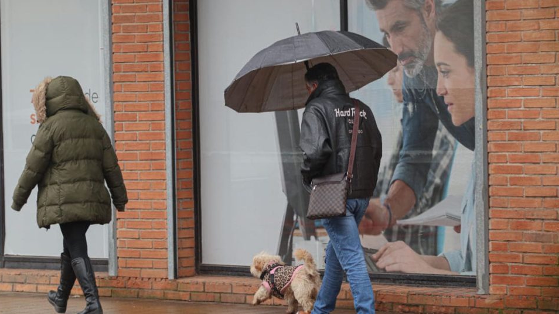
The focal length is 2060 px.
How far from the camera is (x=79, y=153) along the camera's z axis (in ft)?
53.8

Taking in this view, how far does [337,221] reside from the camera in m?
14.1

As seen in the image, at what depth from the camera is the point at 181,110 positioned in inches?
760

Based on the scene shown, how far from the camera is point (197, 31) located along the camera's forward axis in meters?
19.7

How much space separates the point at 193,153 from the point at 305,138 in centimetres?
576

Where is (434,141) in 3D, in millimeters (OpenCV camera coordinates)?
(1336, -136, 17801)

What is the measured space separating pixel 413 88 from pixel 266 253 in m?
1.92

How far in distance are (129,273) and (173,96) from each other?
5.76 feet

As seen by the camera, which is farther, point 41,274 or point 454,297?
point 41,274

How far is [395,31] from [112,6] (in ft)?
9.74

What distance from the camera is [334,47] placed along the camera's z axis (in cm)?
1403

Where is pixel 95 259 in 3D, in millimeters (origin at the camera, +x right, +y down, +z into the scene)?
(-1826, 1016, 20447)

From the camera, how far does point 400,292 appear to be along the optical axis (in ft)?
56.8

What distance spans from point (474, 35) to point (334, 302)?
114 inches

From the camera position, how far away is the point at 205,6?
64.4 ft

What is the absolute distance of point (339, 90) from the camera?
1438cm

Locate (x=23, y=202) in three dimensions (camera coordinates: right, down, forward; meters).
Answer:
(-2.05, 0.37, 16.49)

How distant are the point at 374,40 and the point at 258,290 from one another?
100 inches

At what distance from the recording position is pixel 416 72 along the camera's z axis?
17.9 meters

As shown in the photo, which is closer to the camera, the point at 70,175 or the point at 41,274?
the point at 70,175

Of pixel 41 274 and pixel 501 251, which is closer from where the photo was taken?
pixel 501 251
